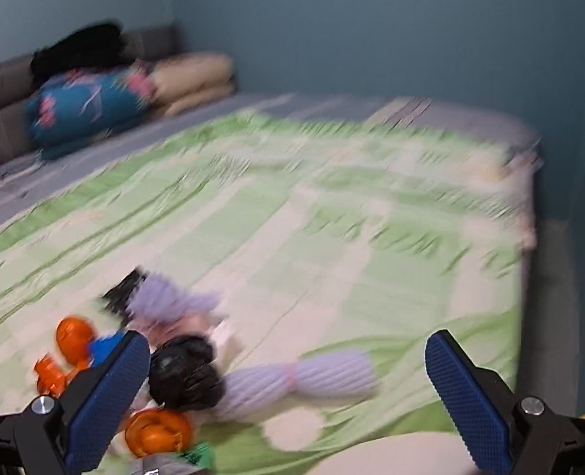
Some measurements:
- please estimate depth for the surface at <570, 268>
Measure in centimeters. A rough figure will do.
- 104 cm
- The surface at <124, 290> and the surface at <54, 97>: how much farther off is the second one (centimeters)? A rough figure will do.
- 72 cm
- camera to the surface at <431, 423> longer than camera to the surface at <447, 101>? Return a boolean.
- False
